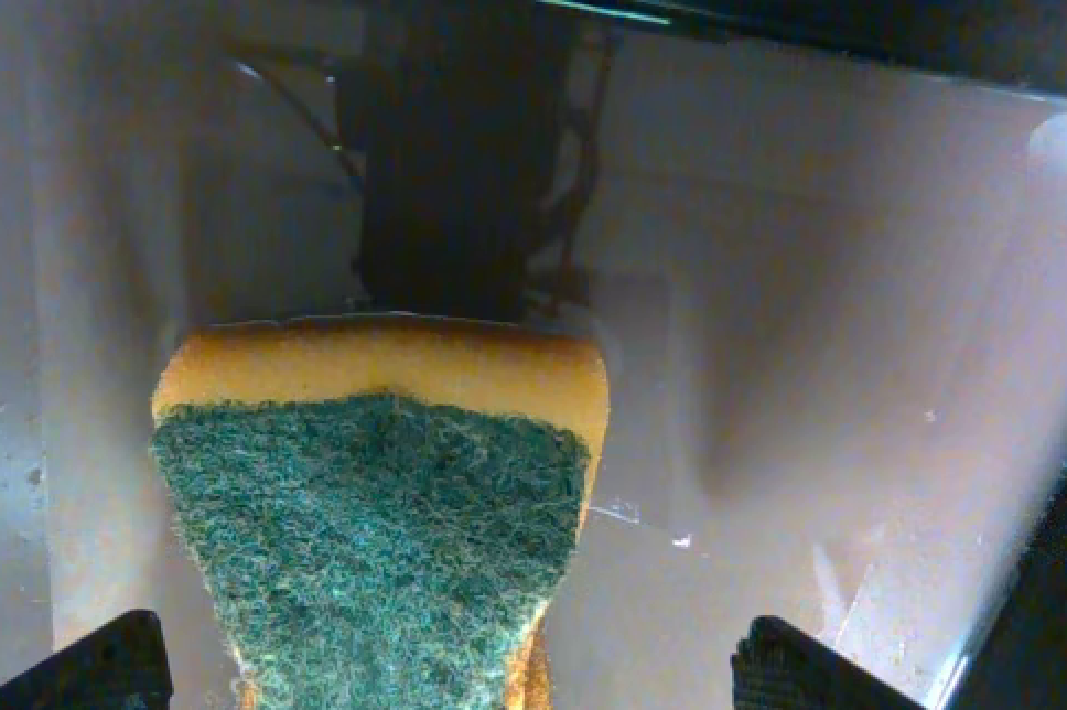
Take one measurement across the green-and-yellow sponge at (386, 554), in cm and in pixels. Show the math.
Actual size ≈ 4.3 cm
Edge pixels: (192, 554), (569, 554)
Apparent size = 569 - 192 = 377 px
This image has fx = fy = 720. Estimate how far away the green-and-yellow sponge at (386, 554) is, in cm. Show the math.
Distance from the camera = focal length · actual size / apparent size = 720 · 4.3 / 377 = 8.2 cm
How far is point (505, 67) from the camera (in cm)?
9.1
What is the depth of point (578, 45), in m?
0.090
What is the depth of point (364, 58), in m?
0.091
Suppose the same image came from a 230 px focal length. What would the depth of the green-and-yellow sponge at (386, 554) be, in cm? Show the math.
Distance from the camera = focal length · actual size / apparent size = 230 · 4.3 / 377 = 2.6 cm
